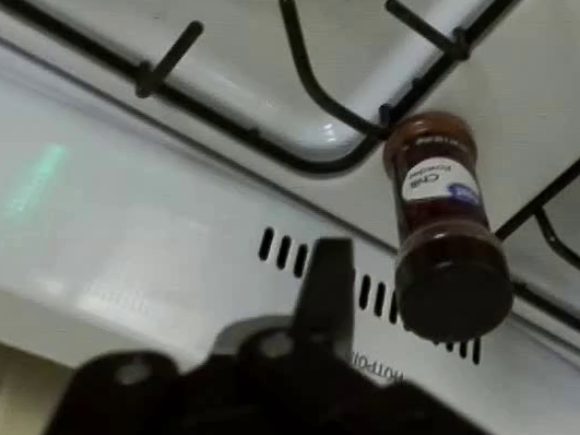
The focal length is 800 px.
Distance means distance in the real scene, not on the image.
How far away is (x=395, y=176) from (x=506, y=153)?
0.071 m

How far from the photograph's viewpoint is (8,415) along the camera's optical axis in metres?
0.407

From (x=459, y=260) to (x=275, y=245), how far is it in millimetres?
126

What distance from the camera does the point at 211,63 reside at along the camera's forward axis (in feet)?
1.315

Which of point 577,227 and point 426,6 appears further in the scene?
point 577,227

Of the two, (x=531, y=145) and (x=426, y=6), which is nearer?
(x=426, y=6)

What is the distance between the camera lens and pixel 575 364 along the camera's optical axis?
0.532 meters

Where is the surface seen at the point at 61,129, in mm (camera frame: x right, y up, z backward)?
(-104, 41, -389)

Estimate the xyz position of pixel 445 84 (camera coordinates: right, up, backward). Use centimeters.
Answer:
(7.8, 6.7, -39.3)

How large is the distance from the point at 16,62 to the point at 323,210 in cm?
16.9

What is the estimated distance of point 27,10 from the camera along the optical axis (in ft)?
1.253

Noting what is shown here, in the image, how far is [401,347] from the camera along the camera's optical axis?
44.2 cm

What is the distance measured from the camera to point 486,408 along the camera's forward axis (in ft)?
1.513

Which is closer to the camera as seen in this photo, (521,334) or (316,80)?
(316,80)

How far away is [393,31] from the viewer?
38.6cm

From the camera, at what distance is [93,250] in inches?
14.62

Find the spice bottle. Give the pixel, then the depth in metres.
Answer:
[437,189], 0.358 metres

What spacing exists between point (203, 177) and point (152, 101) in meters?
0.046
